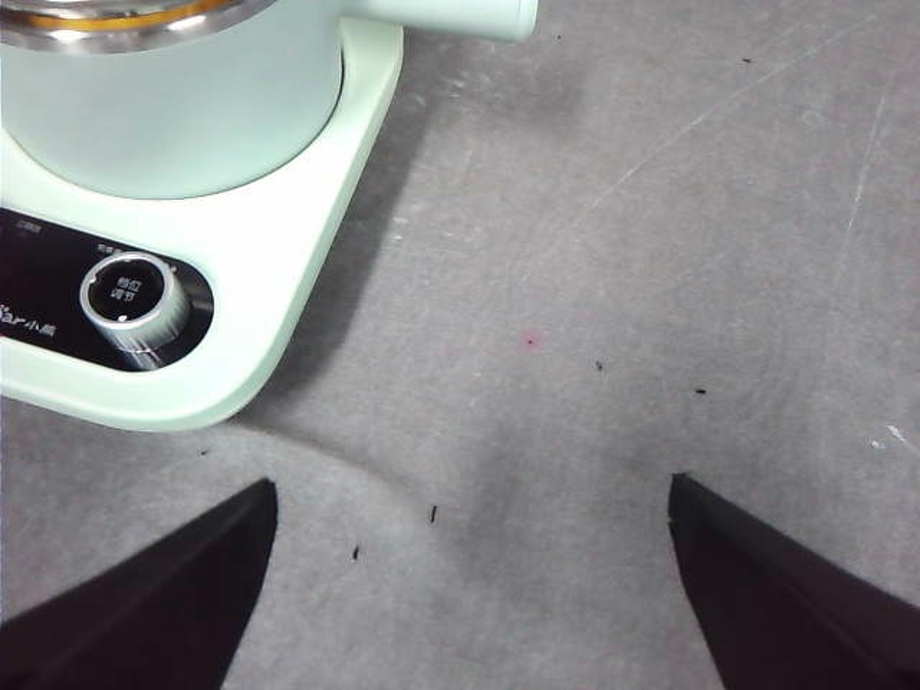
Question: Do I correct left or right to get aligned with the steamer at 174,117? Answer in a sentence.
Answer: Measured against the claw, the steamer at 174,117 lies left.

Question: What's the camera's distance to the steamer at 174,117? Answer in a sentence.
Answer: Measured from the camera, the steamer at 174,117 is 237mm away.

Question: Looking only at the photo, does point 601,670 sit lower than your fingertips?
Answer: Yes.

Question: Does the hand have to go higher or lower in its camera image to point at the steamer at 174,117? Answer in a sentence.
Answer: Judging by the wrist camera, the tool tip reaches alignment with the steamer at 174,117 by moving up.

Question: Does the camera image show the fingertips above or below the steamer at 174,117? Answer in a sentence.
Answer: In the camera image, the fingertips are below the steamer at 174,117.

